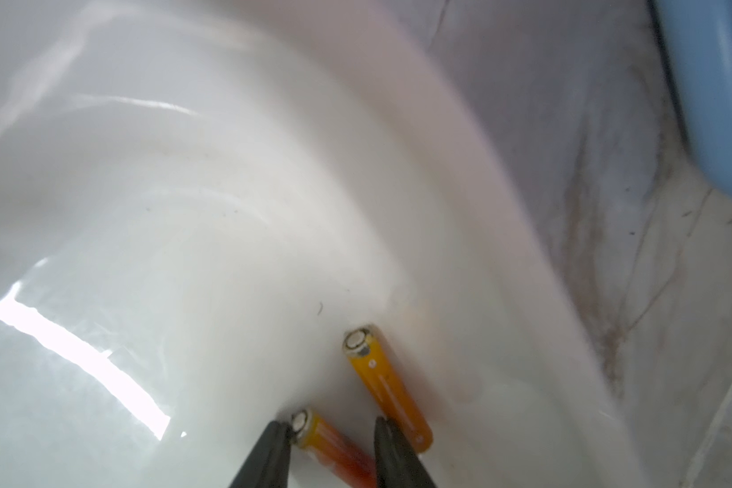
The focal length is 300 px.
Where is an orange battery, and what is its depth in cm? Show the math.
Pixel: (361, 345)
Opposite edges: (354, 330), (428, 448)
Size in pixels = sqrt((428 - 354)**2 + (448 - 330)**2) = 139 px
True size ~ 4.3 cm
Depth = focal length * true size / size in pixels = 300 * 4.3 / 139 = 9.3 cm
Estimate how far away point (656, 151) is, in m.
0.110
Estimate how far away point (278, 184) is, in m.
0.080
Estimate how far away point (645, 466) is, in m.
0.146
